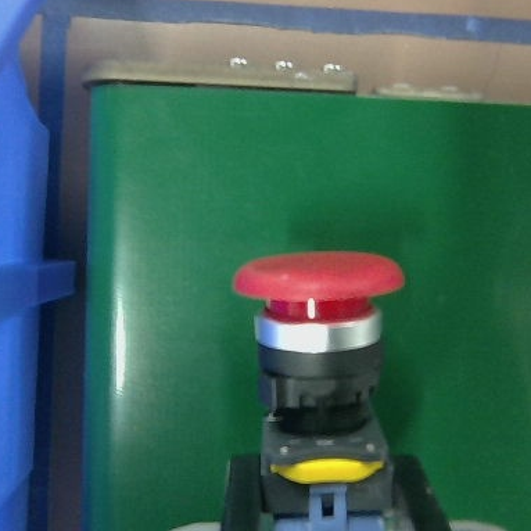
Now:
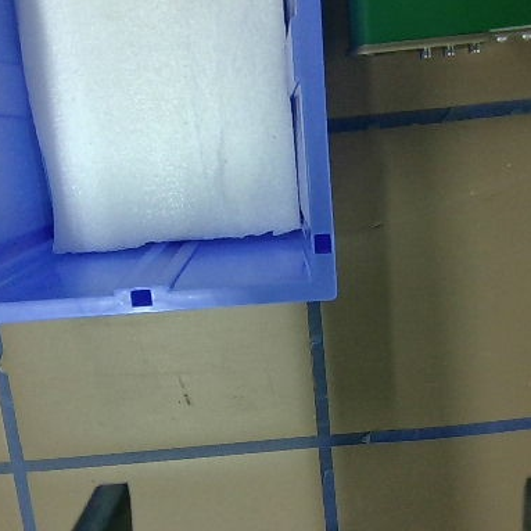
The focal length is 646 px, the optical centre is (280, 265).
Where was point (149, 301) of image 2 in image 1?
out of view
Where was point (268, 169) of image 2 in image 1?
out of view
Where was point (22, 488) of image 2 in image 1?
out of view
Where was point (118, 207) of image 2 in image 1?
out of view
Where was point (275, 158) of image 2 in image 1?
out of view
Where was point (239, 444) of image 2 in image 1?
out of view
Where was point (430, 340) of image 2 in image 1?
out of view
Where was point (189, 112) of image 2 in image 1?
out of view
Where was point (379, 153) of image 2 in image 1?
out of view
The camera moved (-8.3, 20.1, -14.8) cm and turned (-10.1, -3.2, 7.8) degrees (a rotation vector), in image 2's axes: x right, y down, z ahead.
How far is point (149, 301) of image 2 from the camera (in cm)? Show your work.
In image 1: out of view, so can't triangulate
Depth ≈ 33.5 cm
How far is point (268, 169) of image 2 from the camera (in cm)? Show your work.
In image 1: out of view, so can't triangulate
Depth ≈ 42.9 cm
